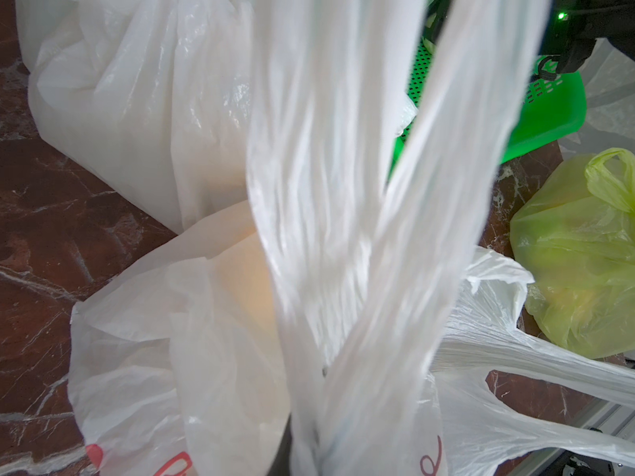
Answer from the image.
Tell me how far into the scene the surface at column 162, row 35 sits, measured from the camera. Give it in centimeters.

15.8

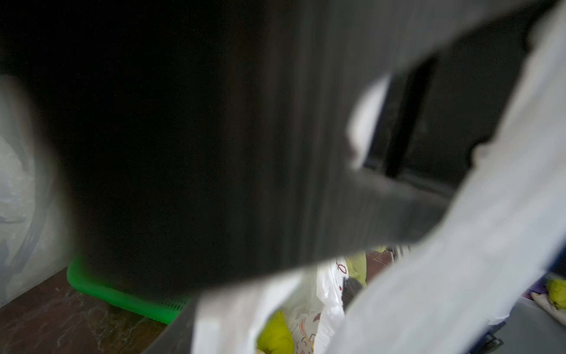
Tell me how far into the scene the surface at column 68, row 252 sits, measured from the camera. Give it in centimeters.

43.6

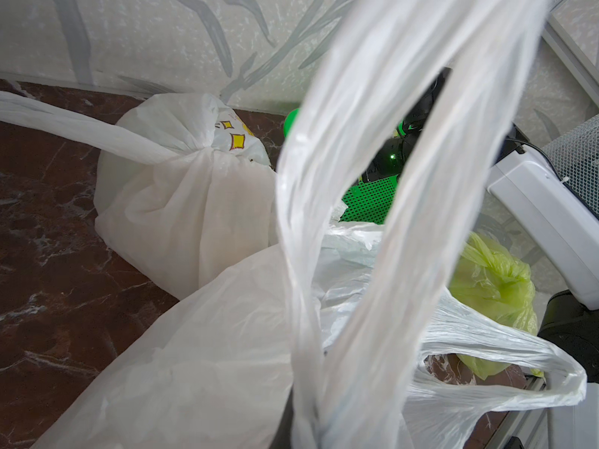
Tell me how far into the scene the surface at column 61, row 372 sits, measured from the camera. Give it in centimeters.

26.8

